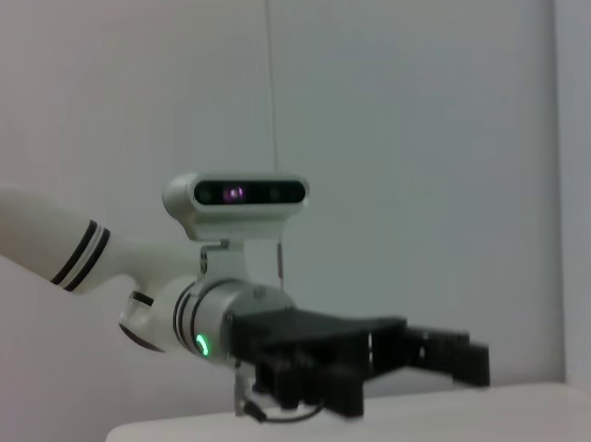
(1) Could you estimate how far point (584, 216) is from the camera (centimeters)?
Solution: 79 cm
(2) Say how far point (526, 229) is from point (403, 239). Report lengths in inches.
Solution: 7 in
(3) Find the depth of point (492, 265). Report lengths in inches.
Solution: 33 in
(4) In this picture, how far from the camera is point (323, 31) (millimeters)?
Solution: 777 mm
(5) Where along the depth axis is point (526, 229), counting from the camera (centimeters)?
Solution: 83 cm
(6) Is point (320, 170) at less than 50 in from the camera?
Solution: yep
